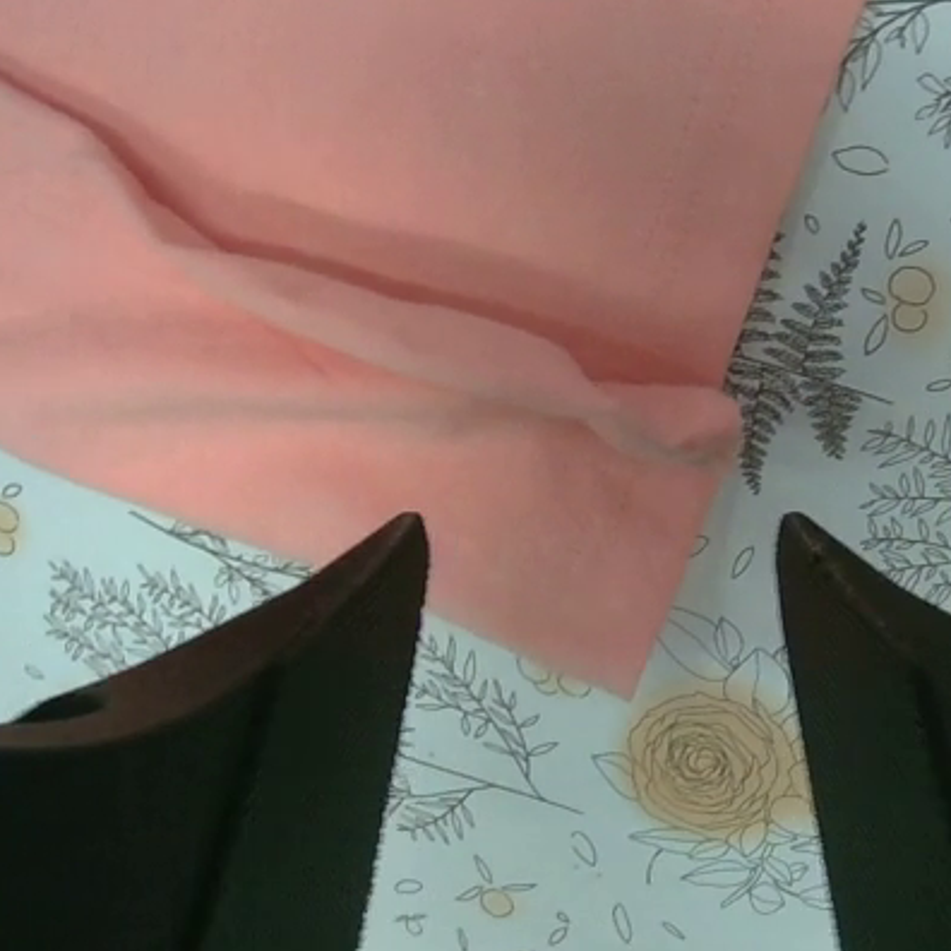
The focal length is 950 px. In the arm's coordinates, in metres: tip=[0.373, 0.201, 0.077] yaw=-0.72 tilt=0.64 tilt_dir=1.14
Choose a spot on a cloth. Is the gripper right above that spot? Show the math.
Cloth: pixel (375, 214)
Spot straight below the gripper: (645, 454)
Gap right in the picture ≈ -0.063 m
Gap up in the picture ≈ 0.045 m
Picture right, in the arm's axes = (cos(yaw), sin(yaw)) = (cos(-0.72), sin(-0.72)) = (0.752, -0.659)
Picture up, in the arm's axes = (-sin(yaw), cos(yaw)) = (0.659, 0.752)
Move = gap right × picture right + gap up × picture up = -0.063 × (0.752, -0.659) + 0.045 × (0.659, 0.752) = (-0.018, 0.075) m
Goal = tip + move = (0.373, 0.201) + (-0.018, 0.075) = (0.355, 0.276) m
Length of the move = √((-0.018)² + 0.075²) = 0.077 m
Lined up (within 0.02 m)? 0.077 ≥ 0.02, so no
